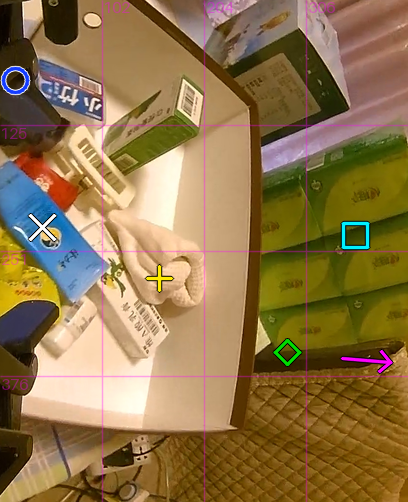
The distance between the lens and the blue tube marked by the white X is 263 mm.
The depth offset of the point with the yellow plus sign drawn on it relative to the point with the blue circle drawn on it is 226 mm.
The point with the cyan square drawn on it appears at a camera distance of 396 mm.
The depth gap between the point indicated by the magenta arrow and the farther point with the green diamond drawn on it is 74 mm.
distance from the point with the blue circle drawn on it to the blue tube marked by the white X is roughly 199 mm
